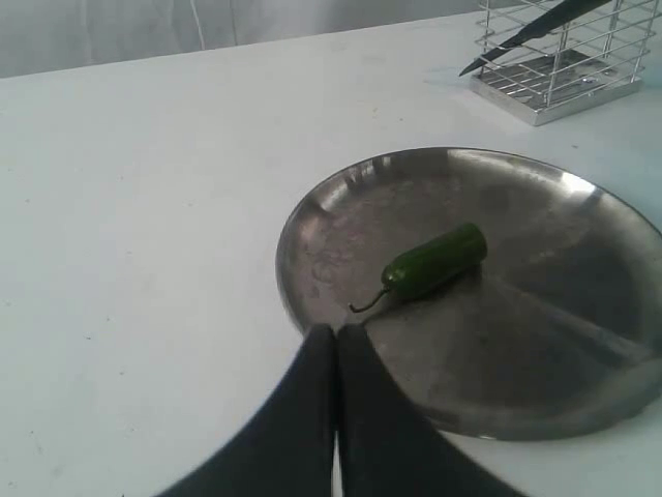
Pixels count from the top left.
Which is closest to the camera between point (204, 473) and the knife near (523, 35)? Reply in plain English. Depth-wise, of point (204, 473) and the knife near (523, 35), the nearer is point (204, 473).
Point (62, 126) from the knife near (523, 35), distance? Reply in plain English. The direct distance between point (62, 126) and the knife near (523, 35) works out to 48.2 centimetres.
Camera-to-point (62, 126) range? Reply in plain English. The depth at point (62, 126) is 53.2 centimetres.
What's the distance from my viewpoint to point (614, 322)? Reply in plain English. Point (614, 322) lies at roughly 29.3 centimetres from the camera.
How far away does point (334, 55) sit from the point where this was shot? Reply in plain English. The depth of point (334, 55) is 68.6 centimetres.
